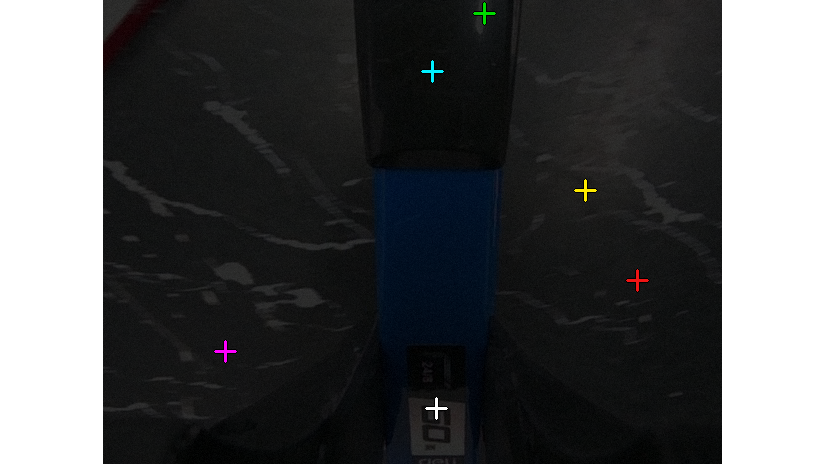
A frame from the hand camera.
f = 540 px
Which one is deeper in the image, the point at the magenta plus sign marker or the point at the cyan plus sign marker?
point at the magenta plus sign marker
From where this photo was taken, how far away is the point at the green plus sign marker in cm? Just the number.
8.9
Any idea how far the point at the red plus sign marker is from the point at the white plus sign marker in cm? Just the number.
7.8
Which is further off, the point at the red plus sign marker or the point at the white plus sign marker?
point at the red plus sign marker
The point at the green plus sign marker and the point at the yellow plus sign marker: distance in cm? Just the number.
7.7
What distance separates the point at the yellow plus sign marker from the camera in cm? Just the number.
15.1
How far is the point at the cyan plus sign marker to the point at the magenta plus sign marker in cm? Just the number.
11.6
